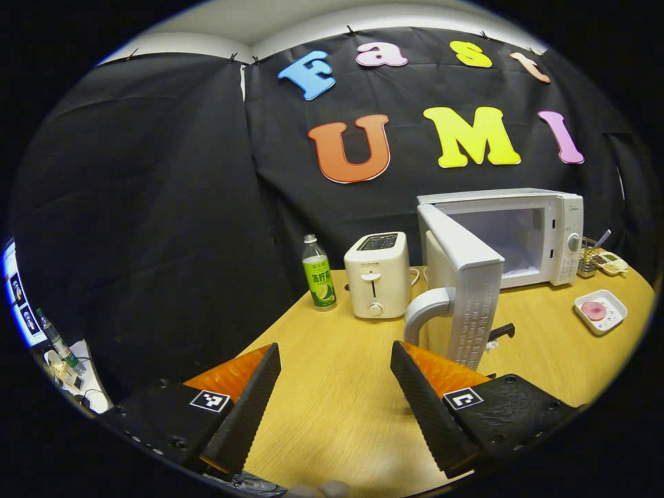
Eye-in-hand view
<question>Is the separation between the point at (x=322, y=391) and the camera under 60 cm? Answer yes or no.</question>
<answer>yes</answer>
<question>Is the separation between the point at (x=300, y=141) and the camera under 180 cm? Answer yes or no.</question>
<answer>yes</answer>
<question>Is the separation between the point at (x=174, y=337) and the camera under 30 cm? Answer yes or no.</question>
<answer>no</answer>
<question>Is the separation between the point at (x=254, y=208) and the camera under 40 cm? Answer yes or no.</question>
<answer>no</answer>
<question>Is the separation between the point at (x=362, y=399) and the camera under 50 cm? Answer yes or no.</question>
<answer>yes</answer>
